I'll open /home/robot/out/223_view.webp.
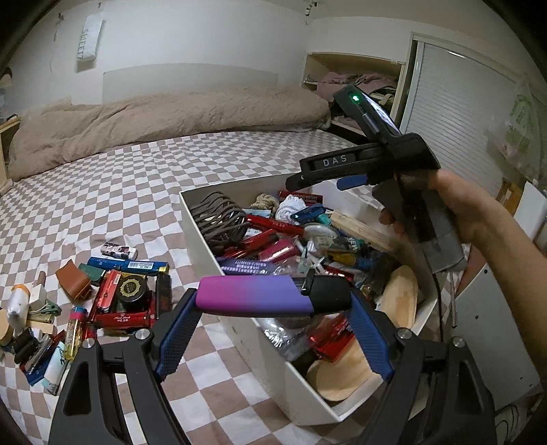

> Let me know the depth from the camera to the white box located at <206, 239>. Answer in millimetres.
Approx. 208 mm
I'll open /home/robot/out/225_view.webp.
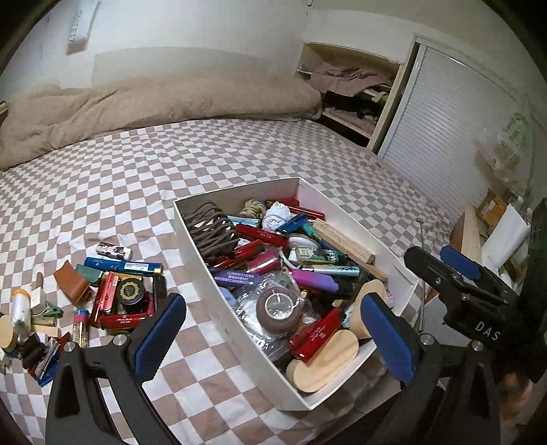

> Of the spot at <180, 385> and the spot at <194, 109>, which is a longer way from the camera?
The spot at <194, 109>
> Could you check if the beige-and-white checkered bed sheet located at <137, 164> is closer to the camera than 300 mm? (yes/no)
No
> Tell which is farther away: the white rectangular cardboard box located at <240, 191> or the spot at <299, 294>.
The white rectangular cardboard box located at <240, 191>
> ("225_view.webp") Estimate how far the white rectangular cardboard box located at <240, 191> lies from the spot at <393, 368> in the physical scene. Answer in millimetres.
Approx. 333 mm
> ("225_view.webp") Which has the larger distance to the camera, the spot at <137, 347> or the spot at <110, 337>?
The spot at <110, 337>
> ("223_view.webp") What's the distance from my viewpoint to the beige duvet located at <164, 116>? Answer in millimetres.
Approx. 769 mm
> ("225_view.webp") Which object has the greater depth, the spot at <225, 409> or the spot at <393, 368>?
The spot at <225, 409>
